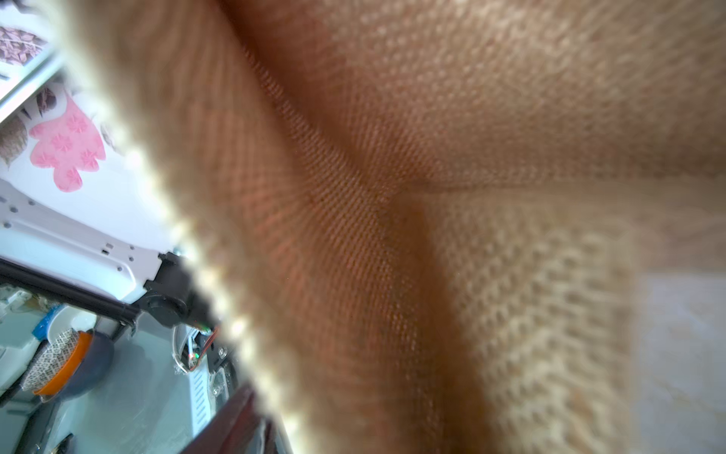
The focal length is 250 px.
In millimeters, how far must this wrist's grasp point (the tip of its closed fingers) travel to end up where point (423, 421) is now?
39

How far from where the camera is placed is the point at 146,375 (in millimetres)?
511

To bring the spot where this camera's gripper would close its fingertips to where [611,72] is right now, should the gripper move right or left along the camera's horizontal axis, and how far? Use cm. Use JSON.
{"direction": "right", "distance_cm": 4.5}

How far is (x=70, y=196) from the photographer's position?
1.784 ft

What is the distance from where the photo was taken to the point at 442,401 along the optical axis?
0.062 metres

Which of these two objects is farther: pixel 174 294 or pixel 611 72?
pixel 174 294

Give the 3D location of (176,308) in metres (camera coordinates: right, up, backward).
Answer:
(-0.271, -0.130, -0.390)

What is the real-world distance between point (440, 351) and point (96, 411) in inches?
31.92

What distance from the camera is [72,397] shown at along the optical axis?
56.5cm

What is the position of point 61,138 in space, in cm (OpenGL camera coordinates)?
(-59.6, 15.0, -51.7)

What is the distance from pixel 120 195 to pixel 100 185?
3.8cm

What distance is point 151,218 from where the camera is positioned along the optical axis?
2.100 ft

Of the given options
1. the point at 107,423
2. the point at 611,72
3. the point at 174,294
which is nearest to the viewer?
the point at 611,72

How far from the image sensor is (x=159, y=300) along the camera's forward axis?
0.380 metres

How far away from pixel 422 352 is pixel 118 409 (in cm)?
71.8

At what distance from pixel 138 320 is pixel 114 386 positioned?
0.508 feet

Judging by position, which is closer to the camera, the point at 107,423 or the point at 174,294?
the point at 174,294

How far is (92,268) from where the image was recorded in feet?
1.091

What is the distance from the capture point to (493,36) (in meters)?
0.046

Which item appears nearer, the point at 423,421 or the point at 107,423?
the point at 423,421

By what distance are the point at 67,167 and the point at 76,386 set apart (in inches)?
17.44

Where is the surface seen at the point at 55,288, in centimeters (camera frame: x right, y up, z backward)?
(-66.5, -14.7, -56.7)

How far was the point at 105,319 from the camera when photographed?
0.698 meters

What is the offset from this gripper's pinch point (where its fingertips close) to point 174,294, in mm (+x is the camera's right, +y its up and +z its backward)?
(-270, -56, -286)

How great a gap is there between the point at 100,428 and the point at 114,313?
255 mm

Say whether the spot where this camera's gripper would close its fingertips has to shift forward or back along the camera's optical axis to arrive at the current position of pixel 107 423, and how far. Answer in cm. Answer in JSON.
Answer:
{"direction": "forward", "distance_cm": 39.5}

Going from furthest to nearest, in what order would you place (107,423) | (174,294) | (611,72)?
1. (107,423)
2. (174,294)
3. (611,72)
